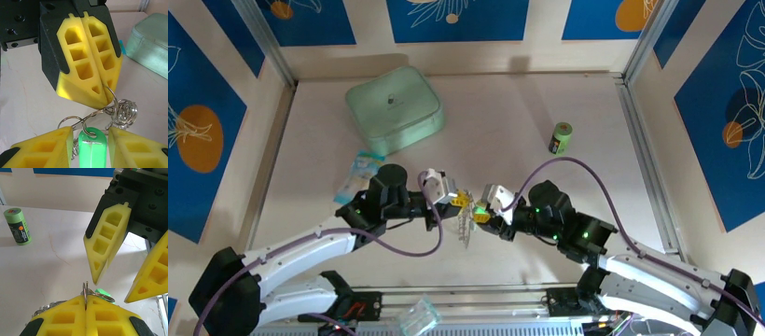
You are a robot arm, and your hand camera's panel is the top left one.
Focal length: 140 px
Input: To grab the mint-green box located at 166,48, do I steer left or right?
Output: Right!
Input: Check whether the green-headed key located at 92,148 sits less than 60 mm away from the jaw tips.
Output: yes
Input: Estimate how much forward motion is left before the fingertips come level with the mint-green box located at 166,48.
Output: Roughly 31.5 cm.
